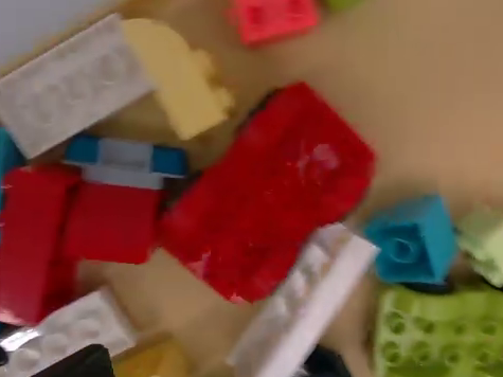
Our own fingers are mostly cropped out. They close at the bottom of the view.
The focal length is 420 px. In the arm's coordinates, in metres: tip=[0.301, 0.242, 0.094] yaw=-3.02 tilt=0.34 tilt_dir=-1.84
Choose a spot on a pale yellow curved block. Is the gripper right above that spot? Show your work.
Pale yellow curved block: pixel (183, 76)
Spot straight below the gripper: (287, 263)
Offset right in the picture ≈ -0.040 m
Offset up in the picture ≈ 0.079 m
Picture right, in the arm's axes = (cos(yaw), sin(yaw)) = (cos(-3.02), sin(-3.02)) = (-0.993, -0.121)
Picture up, in the arm's axes = (-sin(yaw), cos(yaw)) = (0.121, -0.993)
Move = offset right · picture right + offset up · picture up = -0.040 · (-0.993, -0.121) + 0.079 · (0.121, -0.993) = (0.049, -0.074) m
New position = tip + move = (0.301, 0.242) + (0.049, -0.074) = (0.350, 0.168) m
Length of the move = √(0.049² + (-0.074)²) = 0.089 m
Lined up (within 0.02 m)? 0.089 ≥ 0.02, so no
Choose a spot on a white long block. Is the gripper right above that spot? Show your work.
White long block: pixel (301, 324)
Spot straight below the gripper: (287, 263)
Offset right in the picture ≈ 0.006 m
Offset up in the picture ≈ -0.028 m
Picture right, in the arm's axes = (cos(yaw), sin(yaw)) = (cos(-3.02), sin(-3.02)) = (-0.993, -0.121)
Picture up, in the arm's axes = (-sin(yaw), cos(yaw)) = (0.121, -0.993)
Move = offset right · picture right + offset up · picture up = 0.006 · (-0.993, -0.121) + (-0.028) · (0.121, -0.993) = (-0.009, 0.027) m
New position = tip + move = (0.301, 0.242) + (-0.009, 0.027) = (0.292, 0.269) m
Length of the move = √((-0.009)² + 0.027²) = 0.028 m
Lined up (within 0.02 m)? 0.028 ≥ 0.02, so no
